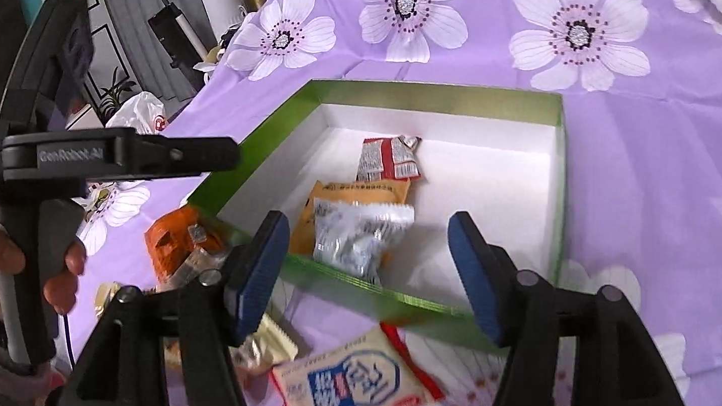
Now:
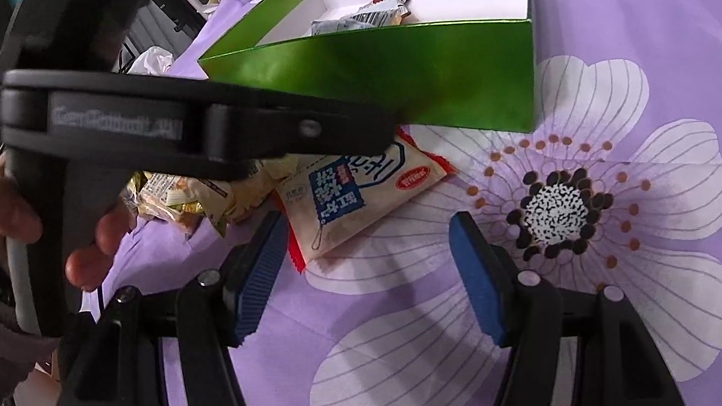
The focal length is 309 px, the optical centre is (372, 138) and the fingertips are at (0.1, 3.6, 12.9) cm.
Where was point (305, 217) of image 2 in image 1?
out of view
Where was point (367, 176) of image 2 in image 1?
[364, 394]
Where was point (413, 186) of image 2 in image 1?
out of view
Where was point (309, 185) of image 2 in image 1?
[308, 386]
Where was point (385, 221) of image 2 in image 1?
out of view
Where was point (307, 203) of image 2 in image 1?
[307, 405]
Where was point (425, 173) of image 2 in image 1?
[416, 403]
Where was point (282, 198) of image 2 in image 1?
[282, 389]
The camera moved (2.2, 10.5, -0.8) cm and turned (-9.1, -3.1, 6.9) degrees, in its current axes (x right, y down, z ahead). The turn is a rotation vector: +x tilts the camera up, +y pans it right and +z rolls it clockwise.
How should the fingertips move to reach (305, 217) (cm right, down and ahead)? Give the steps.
Same point in image 1: out of view, so can't triangulate
Depth by eye ≈ 15.3 cm
Right of the camera ≈ -3.4 cm
Down from the camera ≈ 4.1 cm
Offset = (right, down, depth) - fingertips = (-3.4, 4.1, 15.3) - (0.1, 3.6, 12.9) = (-3.5, 0.5, 2.4) cm
Is that point where the fingertips would close? no
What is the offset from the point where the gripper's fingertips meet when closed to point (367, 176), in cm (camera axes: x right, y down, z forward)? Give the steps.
Same point in image 1: (364, 394)
Lens distortion: too large to triangulate
Depth by eye ≈ 16.1 cm
Right of the camera = (x - centre x) · depth / focal length = (367 - 372) · 16.1 / 309 = -0.3 cm
Down from the camera = (y - centre y) · depth / focal length = (176 - 138) · 16.1 / 309 = 2.0 cm
Offset = (right, down, depth) - fingertips = (-0.3, 2.0, 16.1) - (0.1, 3.6, 12.9) = (-0.4, -1.6, 3.2) cm
Is that point where the fingertips would close? no
